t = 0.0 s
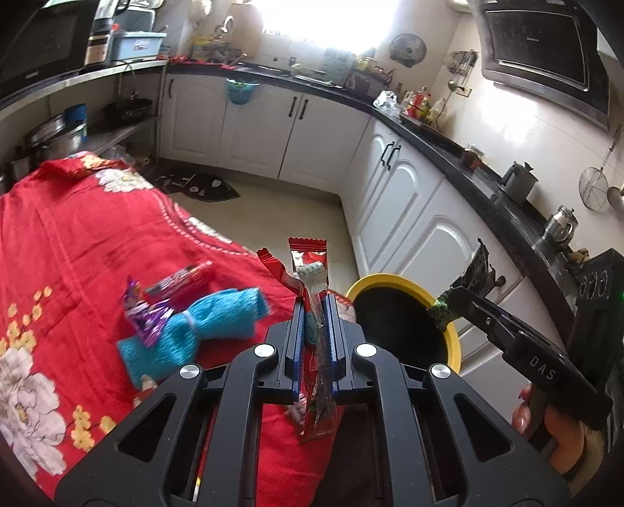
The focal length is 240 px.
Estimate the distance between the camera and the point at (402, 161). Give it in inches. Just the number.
34.1

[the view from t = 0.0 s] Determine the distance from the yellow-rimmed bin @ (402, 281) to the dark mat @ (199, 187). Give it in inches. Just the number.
51.1

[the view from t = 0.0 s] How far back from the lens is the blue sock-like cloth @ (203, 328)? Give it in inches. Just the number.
7.9

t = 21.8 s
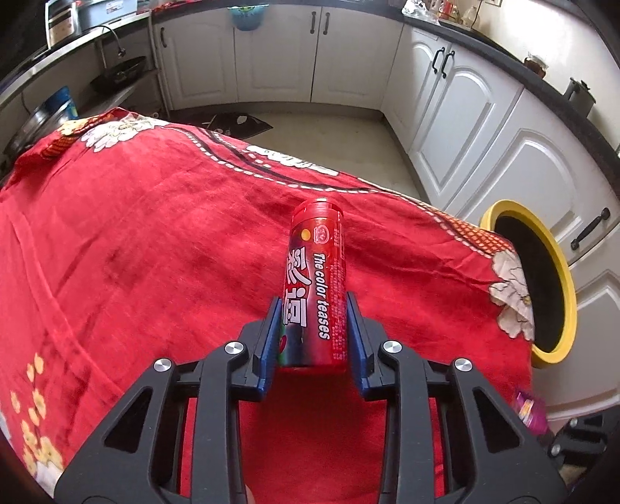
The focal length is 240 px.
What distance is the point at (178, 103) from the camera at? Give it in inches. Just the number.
41.4

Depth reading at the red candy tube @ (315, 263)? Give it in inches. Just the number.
4.2

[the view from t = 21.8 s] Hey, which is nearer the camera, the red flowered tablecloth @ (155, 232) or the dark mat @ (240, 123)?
red flowered tablecloth

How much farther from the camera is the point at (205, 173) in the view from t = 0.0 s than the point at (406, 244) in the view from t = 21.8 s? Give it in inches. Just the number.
50.2

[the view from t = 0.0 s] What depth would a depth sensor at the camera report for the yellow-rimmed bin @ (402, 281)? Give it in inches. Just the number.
19.0

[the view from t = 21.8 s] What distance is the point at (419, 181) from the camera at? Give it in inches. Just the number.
37.8

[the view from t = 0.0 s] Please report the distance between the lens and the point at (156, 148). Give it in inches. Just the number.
47.9

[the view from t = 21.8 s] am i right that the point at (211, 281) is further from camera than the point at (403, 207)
Nope.

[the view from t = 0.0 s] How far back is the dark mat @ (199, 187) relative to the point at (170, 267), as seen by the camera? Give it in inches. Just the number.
41.8

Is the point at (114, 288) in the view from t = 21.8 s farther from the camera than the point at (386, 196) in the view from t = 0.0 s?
Nope.

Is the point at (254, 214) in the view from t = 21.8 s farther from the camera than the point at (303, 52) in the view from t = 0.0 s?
Nope.

